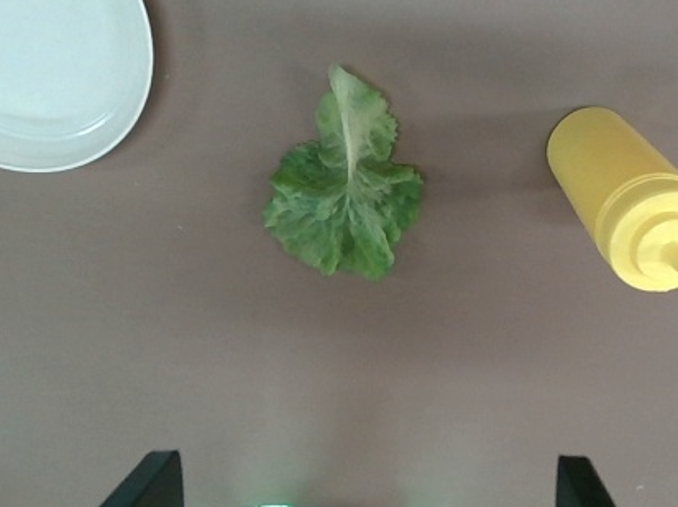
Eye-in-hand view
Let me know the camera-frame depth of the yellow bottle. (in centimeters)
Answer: 33.3 centimeters
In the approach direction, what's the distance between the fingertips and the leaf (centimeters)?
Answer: 33.4 centimeters
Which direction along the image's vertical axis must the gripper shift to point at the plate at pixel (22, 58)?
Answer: up
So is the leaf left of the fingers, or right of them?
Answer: left
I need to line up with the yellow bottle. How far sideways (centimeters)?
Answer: 13.6 centimeters right
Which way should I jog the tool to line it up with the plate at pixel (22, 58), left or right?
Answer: left
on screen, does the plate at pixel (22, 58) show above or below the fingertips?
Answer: above
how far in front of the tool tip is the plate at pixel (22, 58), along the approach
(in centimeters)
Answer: 30.5 centimeters
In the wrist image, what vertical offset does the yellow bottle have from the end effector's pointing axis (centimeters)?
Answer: 4.8 centimeters up
